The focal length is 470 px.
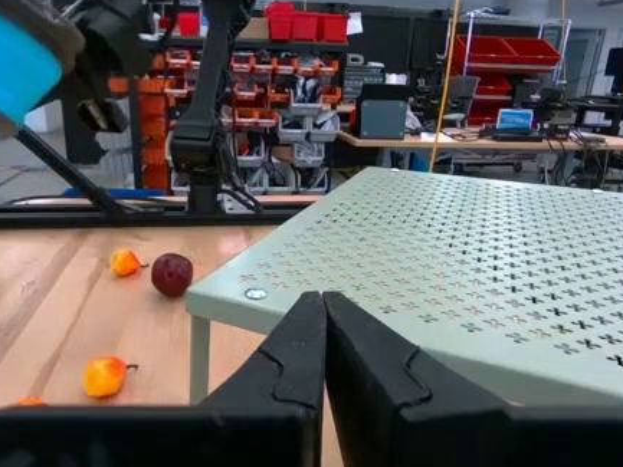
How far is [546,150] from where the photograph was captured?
8.144 feet

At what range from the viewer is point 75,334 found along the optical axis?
1.380 ft

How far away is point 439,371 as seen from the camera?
0.069 meters

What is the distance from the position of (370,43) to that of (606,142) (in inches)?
101.78

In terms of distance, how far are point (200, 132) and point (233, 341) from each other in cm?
37.4

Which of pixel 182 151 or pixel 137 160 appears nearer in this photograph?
pixel 182 151

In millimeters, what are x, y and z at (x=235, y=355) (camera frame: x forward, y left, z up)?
(409, 68, -108)

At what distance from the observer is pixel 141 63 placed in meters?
0.449

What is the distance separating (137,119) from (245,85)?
711 millimetres

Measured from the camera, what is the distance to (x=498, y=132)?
263.2 centimetres

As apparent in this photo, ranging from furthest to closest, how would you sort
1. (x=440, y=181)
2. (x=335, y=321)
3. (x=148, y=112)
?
1. (x=148, y=112)
2. (x=440, y=181)
3. (x=335, y=321)

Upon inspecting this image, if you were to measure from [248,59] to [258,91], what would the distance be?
15.8 cm

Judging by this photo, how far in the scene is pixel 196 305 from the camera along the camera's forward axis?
0.195 m

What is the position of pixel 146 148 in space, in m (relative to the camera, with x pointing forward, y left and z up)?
(2.624, 0.963, 0.492)

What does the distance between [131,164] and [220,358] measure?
2.496m

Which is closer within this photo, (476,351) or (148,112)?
(476,351)

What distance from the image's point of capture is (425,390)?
63mm

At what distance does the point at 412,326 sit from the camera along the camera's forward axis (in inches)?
6.98

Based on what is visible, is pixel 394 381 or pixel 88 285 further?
pixel 88 285

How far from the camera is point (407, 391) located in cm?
6.2

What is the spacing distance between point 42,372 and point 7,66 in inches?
9.50

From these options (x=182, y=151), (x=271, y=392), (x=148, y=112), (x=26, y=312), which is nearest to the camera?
(x=271, y=392)

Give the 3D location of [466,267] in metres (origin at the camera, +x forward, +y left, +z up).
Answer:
(0.232, -0.074, -0.017)
